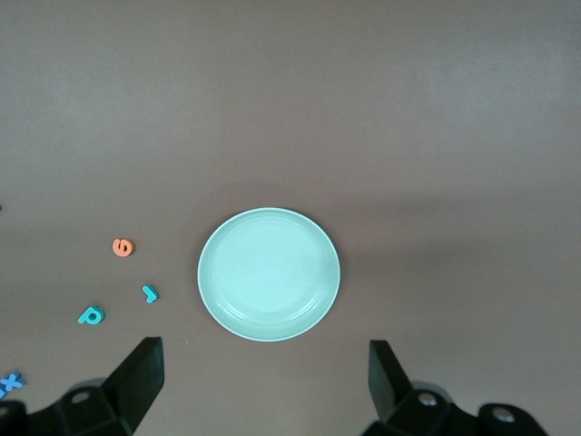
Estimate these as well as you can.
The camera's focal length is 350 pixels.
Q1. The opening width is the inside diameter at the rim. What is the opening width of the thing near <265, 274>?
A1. 19 centimetres

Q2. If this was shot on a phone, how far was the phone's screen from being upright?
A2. 77°

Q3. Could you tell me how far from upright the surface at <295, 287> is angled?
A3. 89°

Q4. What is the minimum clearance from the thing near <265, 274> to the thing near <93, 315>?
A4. 15 centimetres

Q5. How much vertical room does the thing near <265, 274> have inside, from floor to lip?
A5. 2 centimetres

